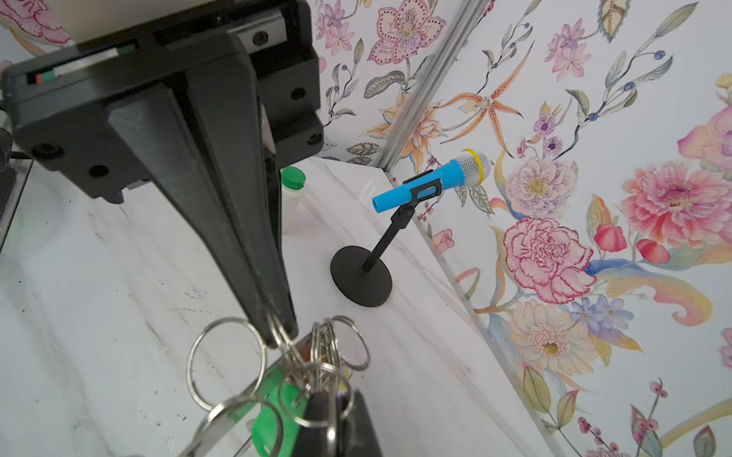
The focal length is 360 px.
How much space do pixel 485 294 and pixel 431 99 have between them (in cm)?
45.2

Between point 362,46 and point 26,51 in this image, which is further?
point 362,46

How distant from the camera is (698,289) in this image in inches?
20.00

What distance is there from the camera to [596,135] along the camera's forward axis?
0.603m

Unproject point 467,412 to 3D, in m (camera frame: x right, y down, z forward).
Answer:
(0.144, 0.250, 0.554)

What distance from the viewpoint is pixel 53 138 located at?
0.099 metres

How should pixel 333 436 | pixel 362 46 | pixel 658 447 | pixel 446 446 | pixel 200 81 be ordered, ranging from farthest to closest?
pixel 362 46 > pixel 658 447 > pixel 446 446 > pixel 200 81 > pixel 333 436

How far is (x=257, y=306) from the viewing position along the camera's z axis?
102 mm

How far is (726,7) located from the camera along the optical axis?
0.487 metres

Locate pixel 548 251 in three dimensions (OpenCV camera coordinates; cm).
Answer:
(31.2, 3.5, 65.8)

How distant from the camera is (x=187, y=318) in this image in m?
0.436

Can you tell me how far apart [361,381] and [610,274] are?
16.00 inches

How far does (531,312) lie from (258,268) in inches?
26.35

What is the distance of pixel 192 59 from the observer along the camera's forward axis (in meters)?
0.102

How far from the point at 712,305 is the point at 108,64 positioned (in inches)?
25.99

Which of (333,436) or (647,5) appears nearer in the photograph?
(333,436)

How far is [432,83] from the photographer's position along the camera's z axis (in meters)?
0.865
